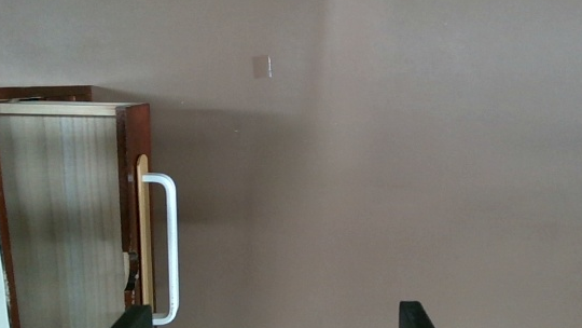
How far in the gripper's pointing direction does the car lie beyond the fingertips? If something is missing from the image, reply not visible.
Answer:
not visible
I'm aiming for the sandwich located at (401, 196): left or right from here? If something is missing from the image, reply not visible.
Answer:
not visible
